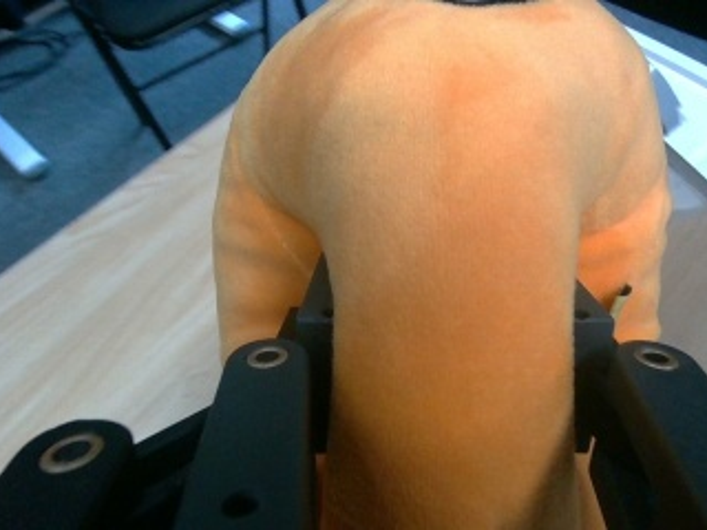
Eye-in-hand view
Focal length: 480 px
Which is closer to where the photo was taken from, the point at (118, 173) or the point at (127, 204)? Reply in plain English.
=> The point at (127, 204), by the look of it.
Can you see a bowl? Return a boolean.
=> false
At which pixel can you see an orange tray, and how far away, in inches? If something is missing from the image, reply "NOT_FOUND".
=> NOT_FOUND
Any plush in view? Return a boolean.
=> true
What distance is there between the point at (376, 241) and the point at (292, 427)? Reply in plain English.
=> Roughly 1.2 in.
